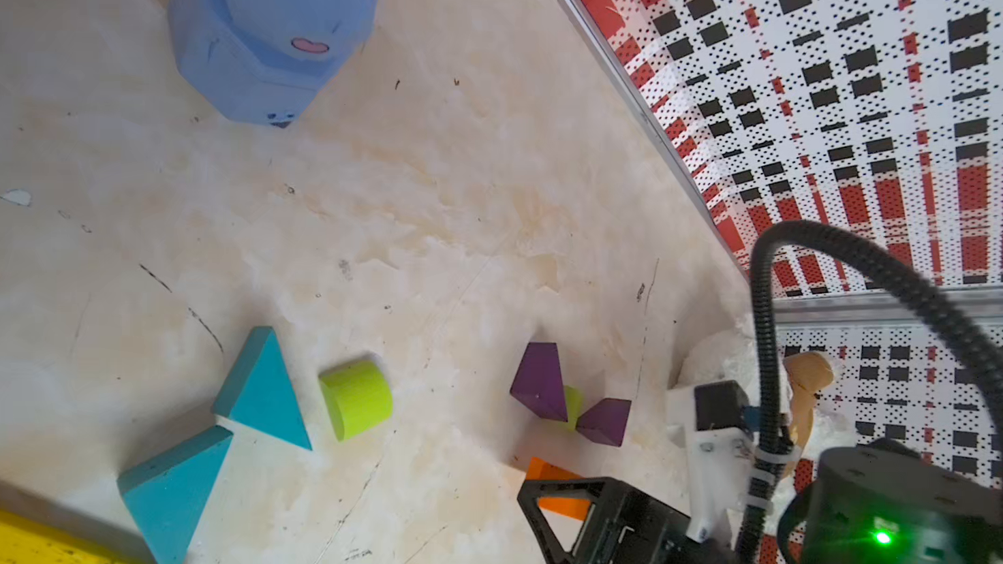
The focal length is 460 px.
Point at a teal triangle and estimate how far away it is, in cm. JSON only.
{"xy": [167, 483], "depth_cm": 17.9}
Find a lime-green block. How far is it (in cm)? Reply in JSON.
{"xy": [358, 396], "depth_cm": 24.6}
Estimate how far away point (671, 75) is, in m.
0.492
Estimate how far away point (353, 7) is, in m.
0.164
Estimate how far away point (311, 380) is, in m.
0.245
